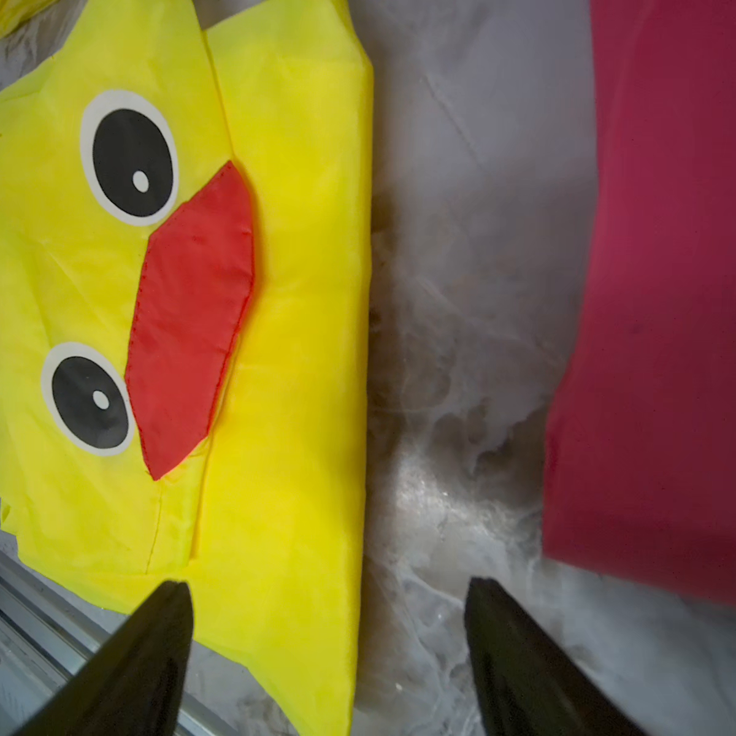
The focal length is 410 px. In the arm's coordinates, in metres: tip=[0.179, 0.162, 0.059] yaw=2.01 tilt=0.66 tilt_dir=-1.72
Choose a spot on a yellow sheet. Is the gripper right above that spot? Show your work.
Yellow sheet: at (247, 525)
Going straight down, the gripper lands at: (413, 516)
Gap right in the picture ≈ -0.059 m
Gap up in the picture ≈ -0.013 m
Picture right, in the arm's axes = (cos(yaw), sin(yaw)) = (cos(2.01), sin(2.01)) = (-0.425, 0.905)
Picture up, in the arm's axes = (-sin(yaw), cos(yaw)) = (-0.905, -0.425)
Move = gap right × picture right + gap up × picture up = -0.059 × (-0.425, 0.905) + (-0.013) × (-0.905, -0.425) = (0.037, -0.048) m
Target = tip + move = (0.179, 0.162) + (0.037, -0.048) = (0.216, 0.114) m
Length of the move = √(0.037² + (-0.048)²) = 0.061 m
Lined up (within 0.02 m)? 0.061 ≥ 0.02, so no
